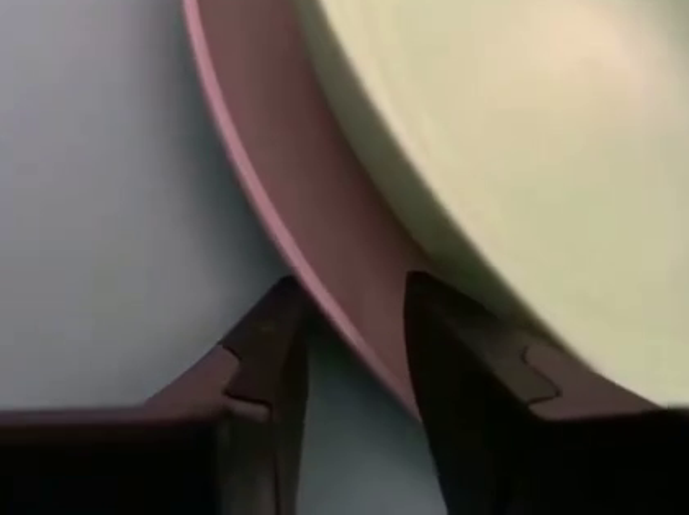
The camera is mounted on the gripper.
[request] Lateral shift needed to align the end effector with the large light green plate seen at (563, 90)?
[reply] Right: 2.8 inches
[request] You're looking through the wrist camera. How would you move to aim straight at the pink plate seen at (267, 139)?
[reply] Left: 0.7 inches, up: 1.3 inches
[request] fingertips to the large light green plate seen at (563, 90), forward component along the tool axis only?
[reply] 2.9 inches
[request] Along the direction of approach, how far does the pink plate seen at (267, 139) lie ahead of the tips?
[reply] 0.6 inches
